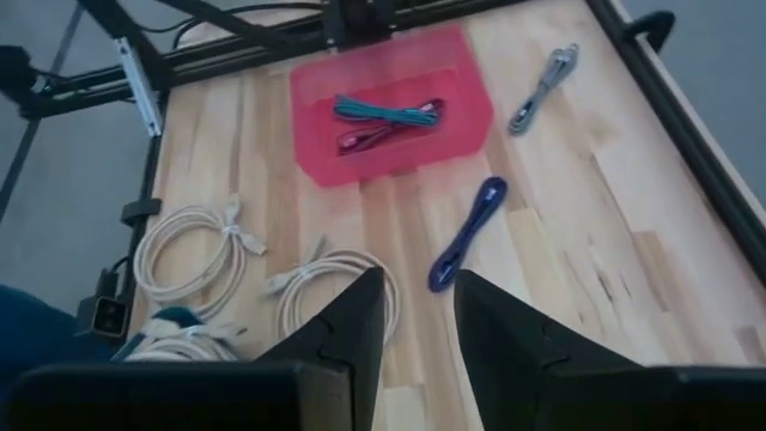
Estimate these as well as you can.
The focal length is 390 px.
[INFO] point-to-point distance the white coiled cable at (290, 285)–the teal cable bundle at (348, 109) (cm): 27
